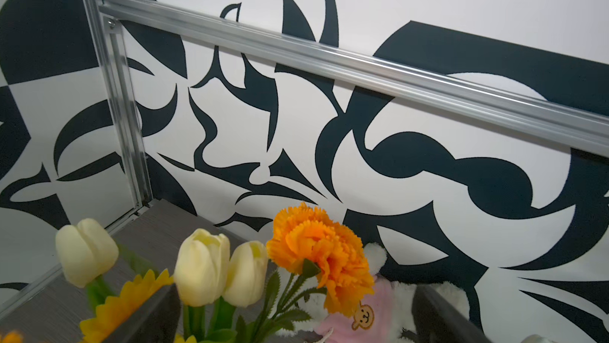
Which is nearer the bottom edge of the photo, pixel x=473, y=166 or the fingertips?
The fingertips.
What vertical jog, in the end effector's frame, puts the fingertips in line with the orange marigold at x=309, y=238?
29 mm down.
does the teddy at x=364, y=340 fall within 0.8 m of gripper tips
Yes.
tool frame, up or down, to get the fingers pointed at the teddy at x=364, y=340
Down.
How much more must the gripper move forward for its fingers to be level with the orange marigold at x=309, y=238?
Approx. 58 mm.
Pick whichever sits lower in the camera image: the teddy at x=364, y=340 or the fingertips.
The teddy at x=364, y=340.
